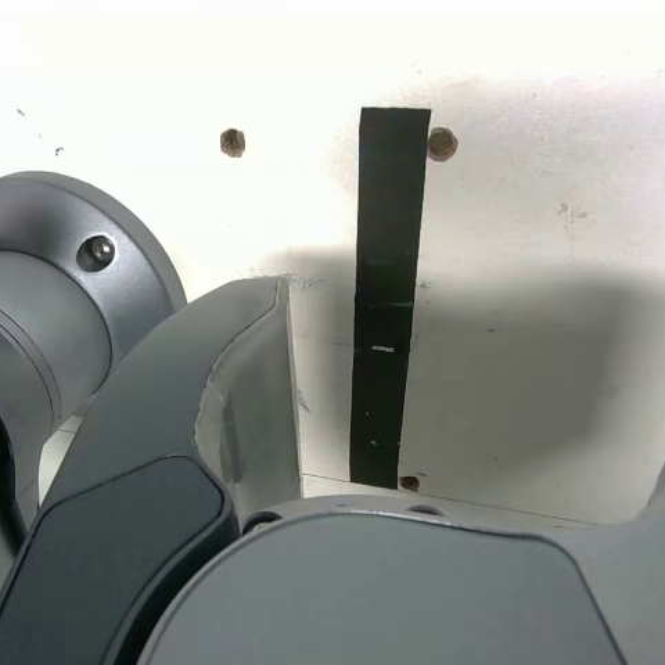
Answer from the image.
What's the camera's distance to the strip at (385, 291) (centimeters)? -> around 18.3cm
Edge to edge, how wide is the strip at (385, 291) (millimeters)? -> around 20mm
